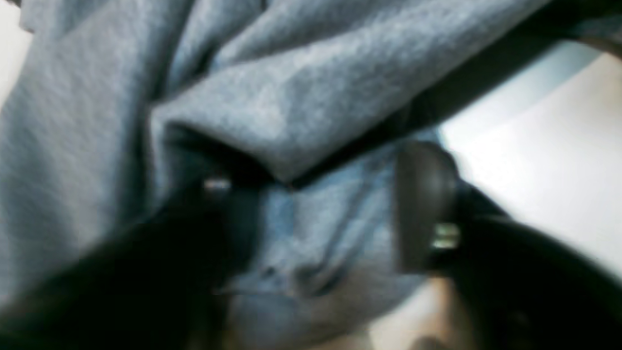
Question: What's the spatial distance between the surface at (501, 125) and the surface at (442, 338)? Roughly is fine.
Answer: About 8 cm.

Question: What's the depth to the surface at (442, 338)? Roughly is fine.
Answer: The depth is 10 cm.

Question: Range to the surface at (501, 125)? Roughly is fine.
Answer: It's 10 cm away.

Question: Taking 7 cm as the threshold, is the surface at (559, 127) beyond it from the camera?
Answer: Yep.

Question: distance from the surface at (564, 205) to the surface at (457, 115)? Roughly is fine.
Answer: Approximately 5 cm.

Question: How far back from the lens is the surface at (409, 128)? Roughly is fine.
Answer: Estimated at 10 cm.

Question: Tell me the distance between the surface at (431, 325) and the surface at (409, 128). Roughly is fine.
Answer: Around 7 cm.

